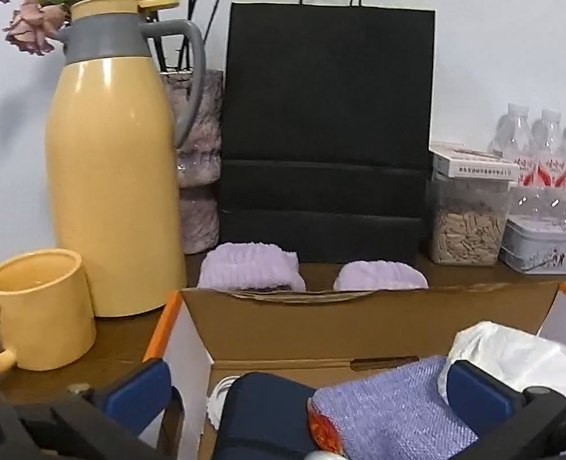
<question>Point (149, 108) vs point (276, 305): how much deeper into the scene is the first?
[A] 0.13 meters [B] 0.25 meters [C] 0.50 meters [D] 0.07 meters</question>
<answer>D</answer>
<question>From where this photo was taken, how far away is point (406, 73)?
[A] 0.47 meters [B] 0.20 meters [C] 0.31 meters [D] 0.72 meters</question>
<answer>A</answer>
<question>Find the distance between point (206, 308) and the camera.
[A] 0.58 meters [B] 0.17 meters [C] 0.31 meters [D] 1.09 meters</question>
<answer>C</answer>
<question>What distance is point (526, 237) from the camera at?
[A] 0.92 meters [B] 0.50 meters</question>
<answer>B</answer>
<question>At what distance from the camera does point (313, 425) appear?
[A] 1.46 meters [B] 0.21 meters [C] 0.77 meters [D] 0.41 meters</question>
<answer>B</answer>
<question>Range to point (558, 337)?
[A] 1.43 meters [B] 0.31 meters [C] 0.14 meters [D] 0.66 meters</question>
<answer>B</answer>
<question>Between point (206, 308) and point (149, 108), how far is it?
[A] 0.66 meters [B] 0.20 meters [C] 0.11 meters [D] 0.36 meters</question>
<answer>B</answer>
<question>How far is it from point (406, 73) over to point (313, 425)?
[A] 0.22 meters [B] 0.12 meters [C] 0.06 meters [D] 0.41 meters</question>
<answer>D</answer>
